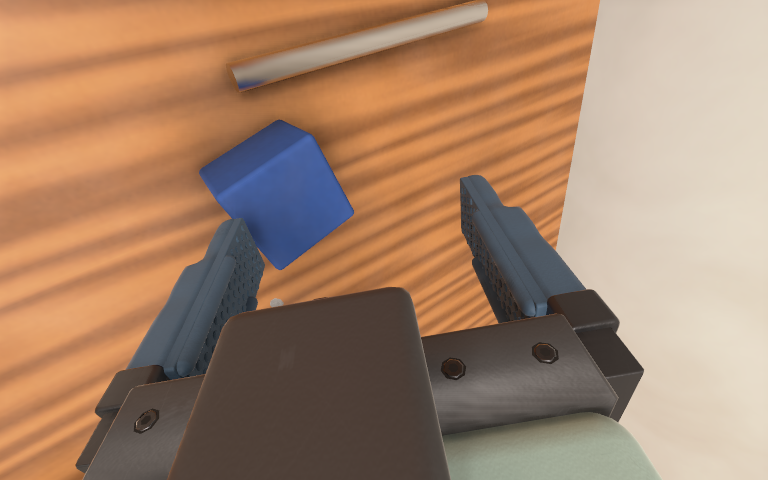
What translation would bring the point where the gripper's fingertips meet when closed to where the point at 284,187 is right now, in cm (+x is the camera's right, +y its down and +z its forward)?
(-3.7, -1.9, 1.6)

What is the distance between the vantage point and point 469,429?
0.195ft

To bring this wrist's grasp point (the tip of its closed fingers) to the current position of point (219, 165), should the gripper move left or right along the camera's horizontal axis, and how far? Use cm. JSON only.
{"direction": "left", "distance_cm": 7.5}

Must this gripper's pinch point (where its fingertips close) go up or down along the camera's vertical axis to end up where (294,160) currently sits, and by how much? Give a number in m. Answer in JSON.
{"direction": "up", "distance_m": 0.032}

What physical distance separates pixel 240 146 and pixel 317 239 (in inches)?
2.62

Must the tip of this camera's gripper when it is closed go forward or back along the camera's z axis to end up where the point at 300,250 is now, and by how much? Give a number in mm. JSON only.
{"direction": "forward", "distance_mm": 37}

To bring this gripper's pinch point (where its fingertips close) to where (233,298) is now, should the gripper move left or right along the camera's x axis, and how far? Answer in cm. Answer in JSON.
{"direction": "left", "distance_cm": 4.4}

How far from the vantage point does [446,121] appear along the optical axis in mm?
280

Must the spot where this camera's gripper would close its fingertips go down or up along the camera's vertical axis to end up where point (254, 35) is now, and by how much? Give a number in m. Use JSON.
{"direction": "up", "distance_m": 0.099}

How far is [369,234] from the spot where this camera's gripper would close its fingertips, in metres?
0.126

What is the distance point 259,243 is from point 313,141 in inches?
2.32

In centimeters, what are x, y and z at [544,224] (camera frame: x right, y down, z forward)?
(21.0, -2.0, 45.1)

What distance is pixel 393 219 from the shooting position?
292 mm

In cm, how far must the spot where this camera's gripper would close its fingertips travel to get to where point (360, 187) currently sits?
10.6

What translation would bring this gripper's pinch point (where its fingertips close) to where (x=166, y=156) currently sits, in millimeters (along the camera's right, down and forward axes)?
(-101, -36, 23)

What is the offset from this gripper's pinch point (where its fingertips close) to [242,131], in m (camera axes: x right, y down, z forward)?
(-0.068, -0.054, 0.038)

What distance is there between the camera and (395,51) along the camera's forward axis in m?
0.229

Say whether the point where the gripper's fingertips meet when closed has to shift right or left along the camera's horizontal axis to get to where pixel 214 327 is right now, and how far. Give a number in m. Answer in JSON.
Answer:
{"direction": "left", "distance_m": 0.043}

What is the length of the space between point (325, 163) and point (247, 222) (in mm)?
49

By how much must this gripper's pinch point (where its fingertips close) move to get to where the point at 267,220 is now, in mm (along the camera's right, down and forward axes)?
(-47, -2, 18)
